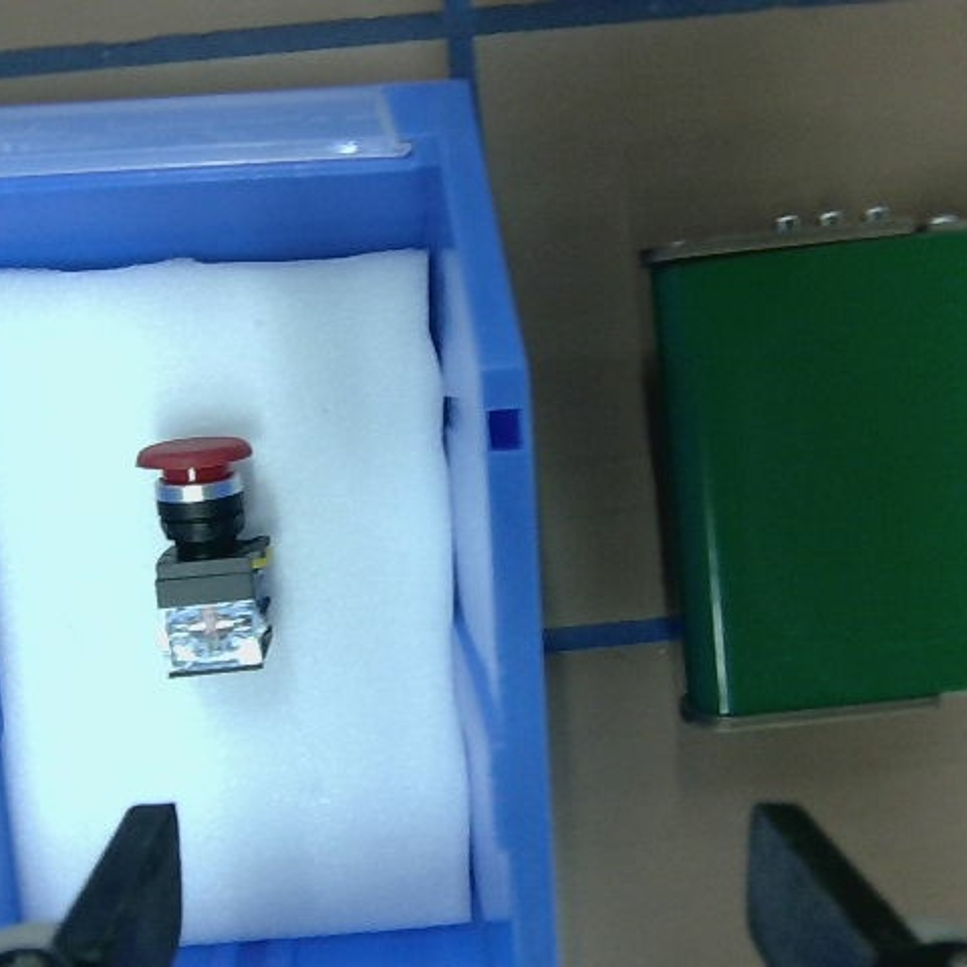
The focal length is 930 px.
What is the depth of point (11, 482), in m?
0.334
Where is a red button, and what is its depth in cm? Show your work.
Pixel: (196, 458)
Edges: (137, 464), (248, 456)
Size in the image = √((248 − 137)² + (464 − 456)²) = 111 px
Real size ≈ 3.6 cm
Depth = focal length × real size ÷ size in the image = 930 × 3.6 ÷ 111 = 30.2 cm
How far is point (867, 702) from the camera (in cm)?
31.3
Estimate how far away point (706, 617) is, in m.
0.308
